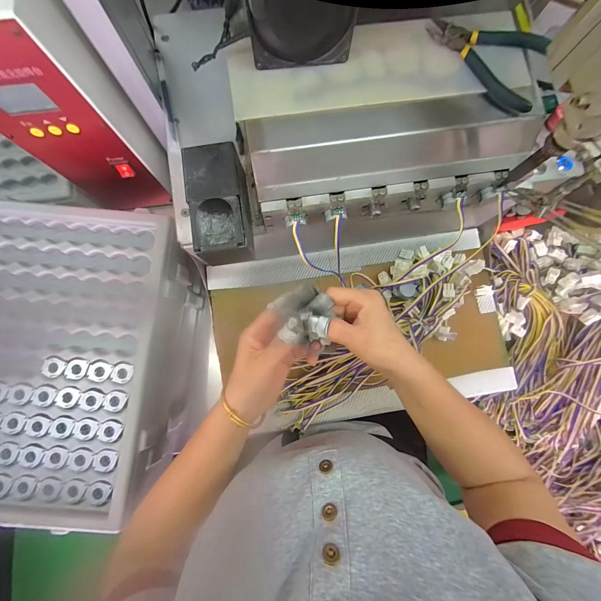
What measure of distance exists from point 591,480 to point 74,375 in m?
0.954

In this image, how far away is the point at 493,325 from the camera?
45.0 cm

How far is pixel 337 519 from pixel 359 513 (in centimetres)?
1.8

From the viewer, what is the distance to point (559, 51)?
19.4cm

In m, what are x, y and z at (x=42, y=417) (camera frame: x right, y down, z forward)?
(-0.326, 0.148, 0.350)

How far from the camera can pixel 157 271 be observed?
0.369m

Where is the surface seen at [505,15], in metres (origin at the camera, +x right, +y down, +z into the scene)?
(0.213, -0.297, 0.289)

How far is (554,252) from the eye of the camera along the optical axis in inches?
18.49

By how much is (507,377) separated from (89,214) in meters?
0.664

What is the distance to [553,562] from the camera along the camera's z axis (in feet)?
0.639

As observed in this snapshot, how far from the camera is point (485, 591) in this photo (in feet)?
0.539

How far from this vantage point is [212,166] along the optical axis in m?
0.283

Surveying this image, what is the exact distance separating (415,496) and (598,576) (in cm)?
11.9

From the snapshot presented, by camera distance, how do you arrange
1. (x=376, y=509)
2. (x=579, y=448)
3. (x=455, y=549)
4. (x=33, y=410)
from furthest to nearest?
(x=579, y=448)
(x=33, y=410)
(x=376, y=509)
(x=455, y=549)

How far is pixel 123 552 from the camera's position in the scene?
10.50 inches

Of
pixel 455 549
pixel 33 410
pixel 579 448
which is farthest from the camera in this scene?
pixel 579 448

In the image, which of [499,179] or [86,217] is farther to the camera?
[86,217]

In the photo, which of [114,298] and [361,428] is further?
[361,428]

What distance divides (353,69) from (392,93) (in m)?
0.045

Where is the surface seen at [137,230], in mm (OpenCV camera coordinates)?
(-227, -98, 387)

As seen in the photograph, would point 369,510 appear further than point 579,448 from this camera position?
No

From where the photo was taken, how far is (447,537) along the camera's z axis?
0.191 meters

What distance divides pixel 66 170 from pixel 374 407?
1.836 feet
